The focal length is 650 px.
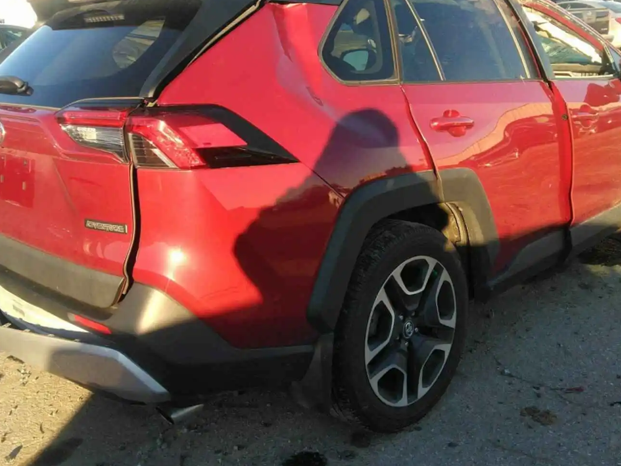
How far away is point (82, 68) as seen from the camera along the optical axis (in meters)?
2.30

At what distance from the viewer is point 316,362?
7.48ft

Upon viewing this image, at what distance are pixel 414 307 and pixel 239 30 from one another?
1.30 m

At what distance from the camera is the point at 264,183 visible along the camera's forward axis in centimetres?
204

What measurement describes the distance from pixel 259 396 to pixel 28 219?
4.16ft

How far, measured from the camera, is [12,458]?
2.59 m

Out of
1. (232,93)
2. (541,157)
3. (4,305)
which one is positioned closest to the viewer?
(232,93)

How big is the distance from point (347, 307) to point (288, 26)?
1.02 metres

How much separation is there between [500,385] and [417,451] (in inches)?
25.4

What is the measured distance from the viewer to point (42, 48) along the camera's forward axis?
2576mm

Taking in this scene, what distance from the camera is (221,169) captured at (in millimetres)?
1971

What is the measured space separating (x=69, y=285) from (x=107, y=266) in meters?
0.21

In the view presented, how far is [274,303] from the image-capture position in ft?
7.04

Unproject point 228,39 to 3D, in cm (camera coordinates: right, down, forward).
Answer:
(-27, -63, 209)

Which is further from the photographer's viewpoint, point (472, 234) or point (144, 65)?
point (472, 234)

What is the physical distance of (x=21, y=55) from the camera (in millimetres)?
2636

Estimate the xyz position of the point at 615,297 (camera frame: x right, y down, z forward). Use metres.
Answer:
(1.78, 0.37, 3.88)

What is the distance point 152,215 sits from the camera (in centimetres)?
197

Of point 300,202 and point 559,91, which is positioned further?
point 559,91

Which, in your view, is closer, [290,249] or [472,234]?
[290,249]

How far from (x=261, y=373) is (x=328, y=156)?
0.75 m

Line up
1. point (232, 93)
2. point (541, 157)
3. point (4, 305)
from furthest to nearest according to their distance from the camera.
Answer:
1. point (541, 157)
2. point (4, 305)
3. point (232, 93)

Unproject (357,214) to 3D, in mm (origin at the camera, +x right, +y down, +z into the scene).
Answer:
(164, -66, 2277)
